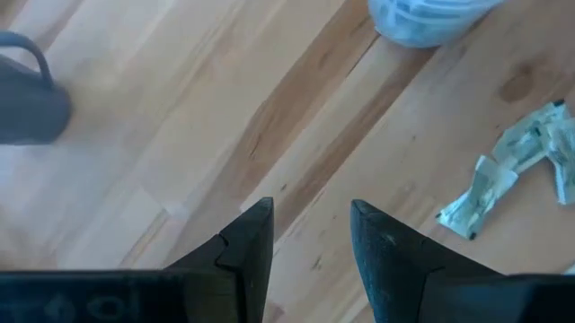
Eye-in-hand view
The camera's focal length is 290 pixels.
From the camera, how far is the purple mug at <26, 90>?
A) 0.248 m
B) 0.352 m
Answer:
A)
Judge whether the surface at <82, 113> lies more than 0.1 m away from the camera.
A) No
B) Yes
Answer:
B)
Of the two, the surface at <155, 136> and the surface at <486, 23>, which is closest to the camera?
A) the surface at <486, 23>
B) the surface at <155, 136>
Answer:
A)
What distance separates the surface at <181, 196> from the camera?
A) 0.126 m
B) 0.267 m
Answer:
B)
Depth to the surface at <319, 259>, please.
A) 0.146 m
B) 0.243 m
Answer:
B)
